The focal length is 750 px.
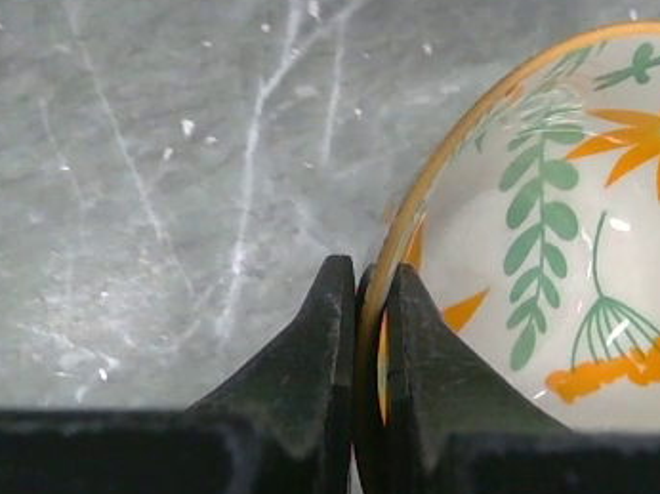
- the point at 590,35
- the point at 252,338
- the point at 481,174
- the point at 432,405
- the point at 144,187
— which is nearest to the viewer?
the point at 432,405

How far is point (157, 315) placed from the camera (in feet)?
1.051

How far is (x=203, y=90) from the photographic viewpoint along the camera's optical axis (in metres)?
0.289

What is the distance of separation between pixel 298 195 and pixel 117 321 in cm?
9.1

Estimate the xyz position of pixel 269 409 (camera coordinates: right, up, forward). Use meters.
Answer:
(-0.006, -0.016, 0.079)

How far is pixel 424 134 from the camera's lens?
12.17 inches

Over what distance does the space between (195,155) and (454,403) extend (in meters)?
0.235

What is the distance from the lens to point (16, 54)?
27.4 centimetres

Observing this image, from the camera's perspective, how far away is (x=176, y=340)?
0.326 m

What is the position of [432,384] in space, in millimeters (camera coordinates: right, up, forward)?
(12, -15, 86)

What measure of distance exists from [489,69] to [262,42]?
0.094 metres

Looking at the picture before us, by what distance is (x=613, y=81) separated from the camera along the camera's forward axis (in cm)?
15.1

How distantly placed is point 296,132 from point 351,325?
0.661ft

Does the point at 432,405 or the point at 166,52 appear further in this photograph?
the point at 166,52

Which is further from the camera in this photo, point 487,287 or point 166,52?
point 166,52

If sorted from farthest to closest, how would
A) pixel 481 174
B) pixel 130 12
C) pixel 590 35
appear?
pixel 130 12
pixel 481 174
pixel 590 35

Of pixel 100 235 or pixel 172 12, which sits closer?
pixel 172 12

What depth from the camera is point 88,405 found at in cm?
33.1

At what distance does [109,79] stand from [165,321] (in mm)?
103

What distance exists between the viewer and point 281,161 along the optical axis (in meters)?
0.304

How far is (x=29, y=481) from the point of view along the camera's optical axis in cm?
3.4

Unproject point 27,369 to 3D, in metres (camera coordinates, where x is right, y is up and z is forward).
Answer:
(-0.124, -0.049, 0.320)

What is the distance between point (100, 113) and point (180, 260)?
67mm
